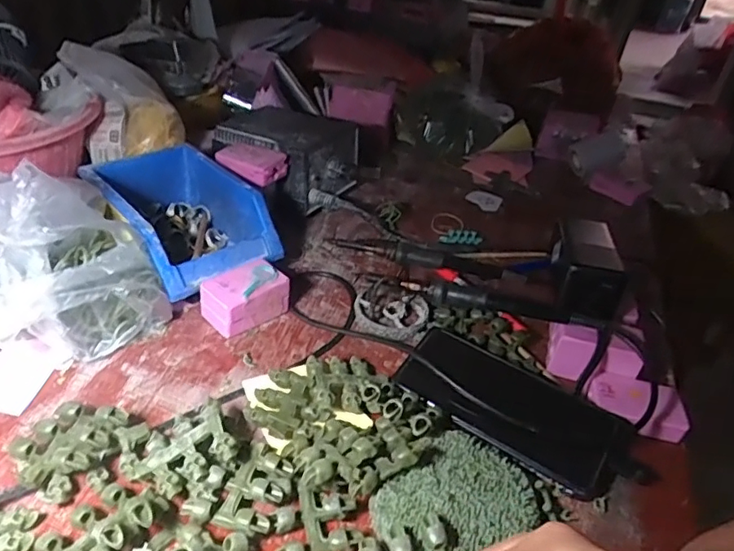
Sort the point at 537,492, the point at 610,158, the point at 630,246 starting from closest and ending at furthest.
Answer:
the point at 537,492 → the point at 630,246 → the point at 610,158

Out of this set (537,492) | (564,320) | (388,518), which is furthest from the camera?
(564,320)

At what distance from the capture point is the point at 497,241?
663 millimetres

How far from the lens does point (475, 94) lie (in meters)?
0.847

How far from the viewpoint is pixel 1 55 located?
560mm

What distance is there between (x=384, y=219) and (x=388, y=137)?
22.1 centimetres

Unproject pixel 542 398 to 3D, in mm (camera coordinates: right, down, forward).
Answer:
(135, 95, 434)

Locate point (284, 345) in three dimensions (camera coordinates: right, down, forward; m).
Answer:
(-0.072, 0.061, 0.481)

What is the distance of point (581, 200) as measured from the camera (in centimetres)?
78.6

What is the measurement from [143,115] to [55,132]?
98 millimetres

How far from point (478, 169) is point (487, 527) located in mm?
580

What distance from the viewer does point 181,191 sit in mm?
621

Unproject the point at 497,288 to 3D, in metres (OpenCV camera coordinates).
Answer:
(0.138, 0.013, 0.593)

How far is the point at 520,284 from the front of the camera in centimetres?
58.9

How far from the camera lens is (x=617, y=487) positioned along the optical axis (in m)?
0.401

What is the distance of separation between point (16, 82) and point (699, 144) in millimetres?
1266

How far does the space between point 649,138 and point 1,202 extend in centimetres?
126.0

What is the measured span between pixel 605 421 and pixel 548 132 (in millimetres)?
572

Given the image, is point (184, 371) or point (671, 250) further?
point (671, 250)

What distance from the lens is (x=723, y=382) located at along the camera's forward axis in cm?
151.0

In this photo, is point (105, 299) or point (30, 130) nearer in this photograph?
point (105, 299)

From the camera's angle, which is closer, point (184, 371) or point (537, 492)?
point (537, 492)

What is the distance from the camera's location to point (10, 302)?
1.290 feet
